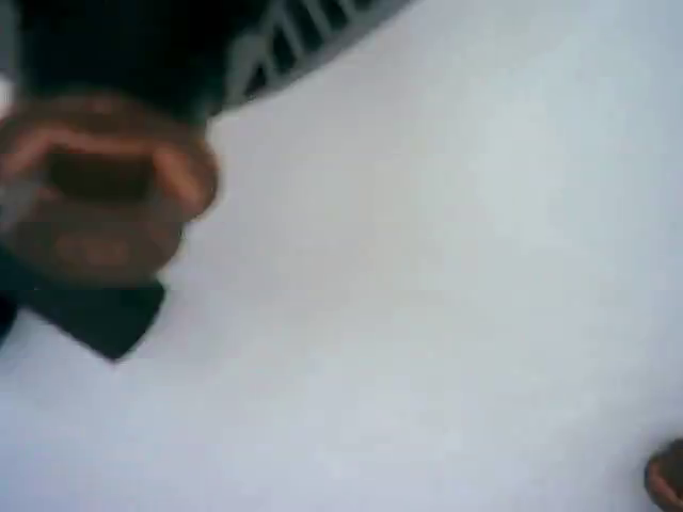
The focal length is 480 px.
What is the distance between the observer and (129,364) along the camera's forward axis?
21.0 centimetres

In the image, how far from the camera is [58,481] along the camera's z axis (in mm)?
184

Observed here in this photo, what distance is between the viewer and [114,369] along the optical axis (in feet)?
0.685

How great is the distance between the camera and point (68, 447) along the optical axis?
192mm

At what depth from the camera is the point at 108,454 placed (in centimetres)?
19.1

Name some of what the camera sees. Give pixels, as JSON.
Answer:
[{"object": "black sleeve", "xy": [95, 310]}]
